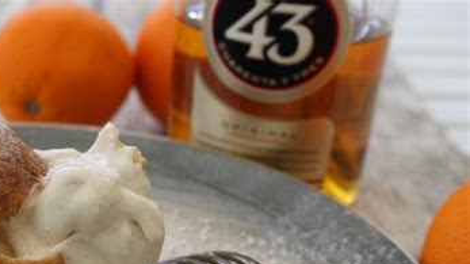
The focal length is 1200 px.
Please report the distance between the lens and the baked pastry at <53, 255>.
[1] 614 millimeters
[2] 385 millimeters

2

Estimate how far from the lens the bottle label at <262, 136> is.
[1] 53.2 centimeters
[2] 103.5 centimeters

1

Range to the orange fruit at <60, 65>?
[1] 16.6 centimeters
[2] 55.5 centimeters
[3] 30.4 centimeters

2

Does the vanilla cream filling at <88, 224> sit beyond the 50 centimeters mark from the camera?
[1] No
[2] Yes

1

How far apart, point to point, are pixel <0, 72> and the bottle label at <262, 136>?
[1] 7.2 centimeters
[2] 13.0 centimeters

2

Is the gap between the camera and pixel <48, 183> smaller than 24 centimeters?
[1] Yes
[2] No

2

